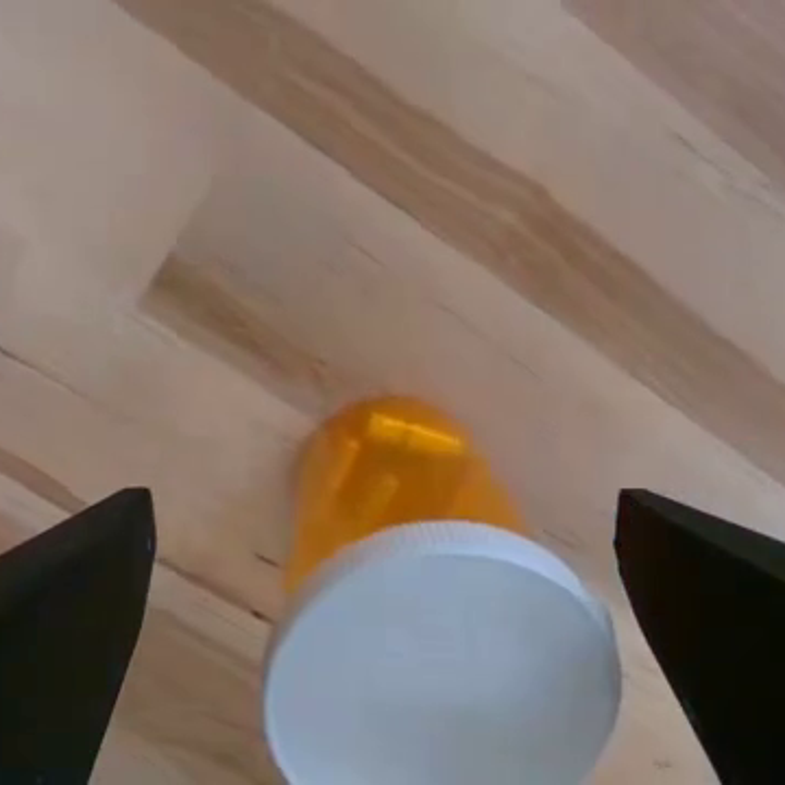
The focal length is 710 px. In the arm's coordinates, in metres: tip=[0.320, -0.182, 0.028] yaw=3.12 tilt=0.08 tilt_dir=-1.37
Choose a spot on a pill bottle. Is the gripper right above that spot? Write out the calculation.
Pill bottle: at (430, 600)
Where the gripper would land: (398, 513)
Error right in the picture ≈ 0.001 m
Error up in the picture ≈ 0.003 m
Picture right, in the arm's axes = (cos(yaw), sin(yaw)) = (cos(3.12), sin(3.12)) = (-1.000, 0.022)
Picture up, in the arm's axes = (-sin(yaw), cos(yaw)) = (-0.022, -1.000)
Move = error right · picture right + error up · picture up = 0.001 · (-1.000, 0.022) + 0.003 · (-0.022, -1.000) = (-0.001, -0.003) m
New position = tip + move = (0.320, -0.182) + (-0.001, -0.003) = (0.319, -0.185) m
Length of the move = √((-0.001)² + (-0.003)²) = 0.003 m
Lined up (within 0.02 m)? 0.003 < 0.02, so yes
